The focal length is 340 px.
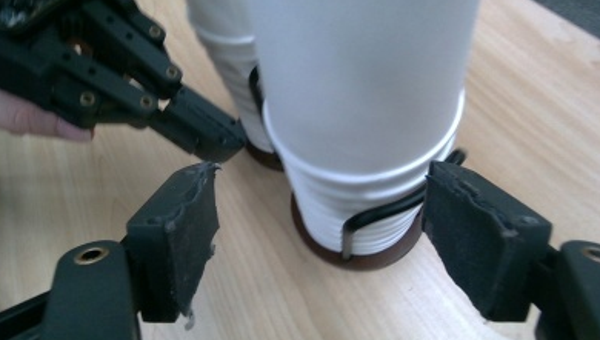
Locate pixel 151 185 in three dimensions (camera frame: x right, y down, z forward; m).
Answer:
(-0.143, 0.015, 0.319)

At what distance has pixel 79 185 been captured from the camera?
0.332 m

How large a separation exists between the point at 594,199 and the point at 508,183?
0.192 feet

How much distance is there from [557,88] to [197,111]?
317mm

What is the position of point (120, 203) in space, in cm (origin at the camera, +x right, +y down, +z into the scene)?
(-17.1, 3.2, 31.5)

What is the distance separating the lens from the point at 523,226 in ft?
0.214

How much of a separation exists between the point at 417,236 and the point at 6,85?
9.92 inches

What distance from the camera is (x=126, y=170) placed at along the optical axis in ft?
1.088

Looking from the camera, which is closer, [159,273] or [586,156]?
[159,273]

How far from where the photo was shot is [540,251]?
6.7 centimetres

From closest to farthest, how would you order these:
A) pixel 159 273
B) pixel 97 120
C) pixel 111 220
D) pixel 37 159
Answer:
1. pixel 159 273
2. pixel 97 120
3. pixel 111 220
4. pixel 37 159

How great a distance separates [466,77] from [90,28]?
30.8cm

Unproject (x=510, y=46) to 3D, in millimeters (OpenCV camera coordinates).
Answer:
(206, -121, 329)

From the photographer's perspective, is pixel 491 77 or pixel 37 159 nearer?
pixel 491 77

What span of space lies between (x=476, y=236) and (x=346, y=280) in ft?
0.631

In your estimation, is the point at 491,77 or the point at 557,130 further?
the point at 491,77

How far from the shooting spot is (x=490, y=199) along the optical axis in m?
0.076

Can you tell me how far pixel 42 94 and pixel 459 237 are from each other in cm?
15.8

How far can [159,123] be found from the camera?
15.4cm

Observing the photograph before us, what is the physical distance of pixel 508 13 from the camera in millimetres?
348

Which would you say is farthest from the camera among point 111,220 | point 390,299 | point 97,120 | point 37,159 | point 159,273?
point 37,159

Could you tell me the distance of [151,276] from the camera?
0.067 meters

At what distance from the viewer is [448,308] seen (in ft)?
0.778
